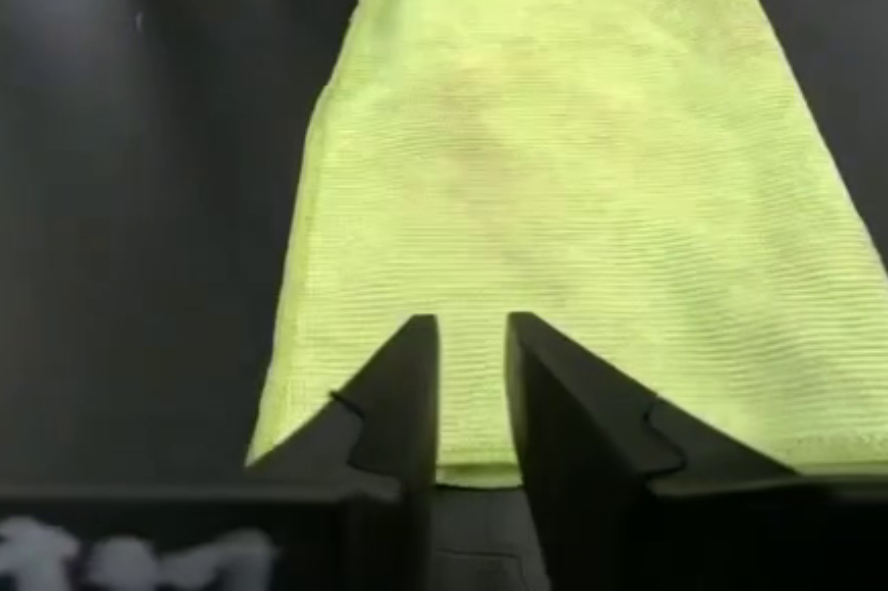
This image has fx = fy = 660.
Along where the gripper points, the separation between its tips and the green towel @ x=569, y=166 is 10.7 centimetres.
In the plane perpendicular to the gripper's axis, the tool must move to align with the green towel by 4.1 centimetres right and 0.1 centimetres up.
